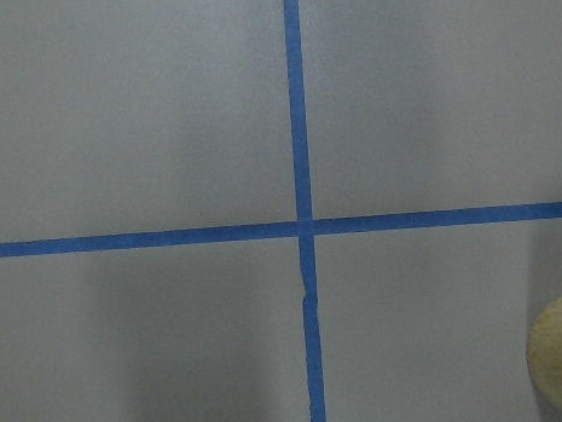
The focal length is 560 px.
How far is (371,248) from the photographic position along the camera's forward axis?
0.365 meters

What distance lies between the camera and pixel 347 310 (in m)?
0.363

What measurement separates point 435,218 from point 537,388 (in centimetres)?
12.3

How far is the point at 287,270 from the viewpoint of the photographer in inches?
14.44

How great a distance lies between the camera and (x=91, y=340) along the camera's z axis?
0.370 metres

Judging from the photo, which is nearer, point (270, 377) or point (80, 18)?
point (270, 377)

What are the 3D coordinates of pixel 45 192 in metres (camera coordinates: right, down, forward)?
(-0.162, -0.013, 0.380)

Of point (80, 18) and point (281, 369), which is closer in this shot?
point (281, 369)

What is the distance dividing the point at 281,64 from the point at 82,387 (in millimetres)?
254

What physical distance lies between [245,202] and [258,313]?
74mm

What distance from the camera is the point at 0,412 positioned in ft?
1.213

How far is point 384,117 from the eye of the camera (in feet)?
1.218

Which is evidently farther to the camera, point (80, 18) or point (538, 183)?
point (80, 18)

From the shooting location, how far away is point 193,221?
1.223 ft

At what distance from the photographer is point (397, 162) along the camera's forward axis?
1.209 ft

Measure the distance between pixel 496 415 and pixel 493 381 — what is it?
2.1cm

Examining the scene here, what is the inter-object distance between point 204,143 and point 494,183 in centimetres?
19.1

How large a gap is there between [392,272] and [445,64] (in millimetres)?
140

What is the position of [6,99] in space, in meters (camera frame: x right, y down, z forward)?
(-0.192, -0.078, 0.387)

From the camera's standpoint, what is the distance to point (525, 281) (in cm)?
35.8

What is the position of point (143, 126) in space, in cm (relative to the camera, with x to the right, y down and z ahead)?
(-9.4, -5.8, 38.0)
